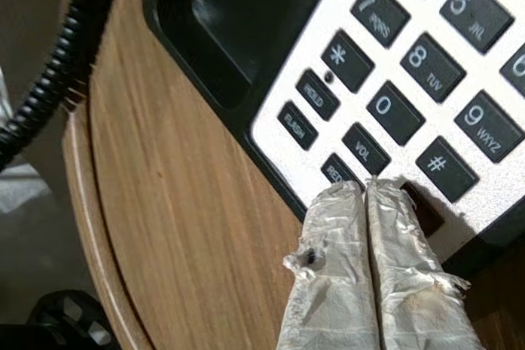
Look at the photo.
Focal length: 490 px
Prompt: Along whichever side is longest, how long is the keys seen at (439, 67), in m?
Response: 0.015 m

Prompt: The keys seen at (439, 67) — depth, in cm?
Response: 11.5 cm

